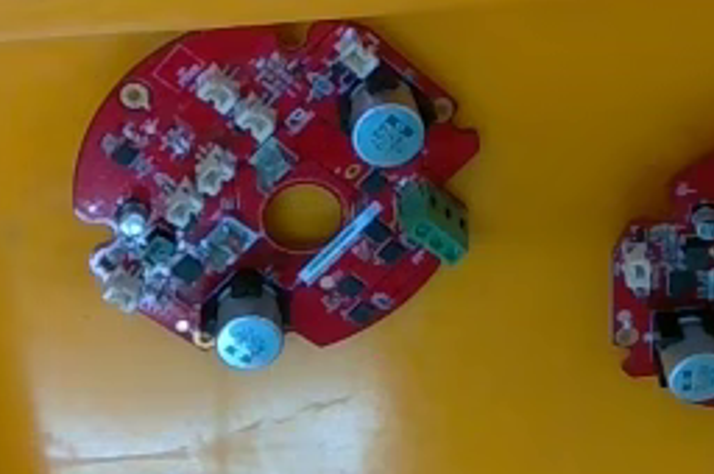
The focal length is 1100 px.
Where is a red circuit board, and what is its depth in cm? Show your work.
Position in the image: (154, 135)
Edges: (76, 184), (444, 184)
Size in the image = 444 - 76 = 368 px
True size: about 8.6 cm
Depth = focal length * true size / size in the image = 1100 * 8.6 / 368 = 25.7 cm
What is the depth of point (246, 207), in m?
0.26
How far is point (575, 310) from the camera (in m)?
0.29
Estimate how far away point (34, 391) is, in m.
0.29
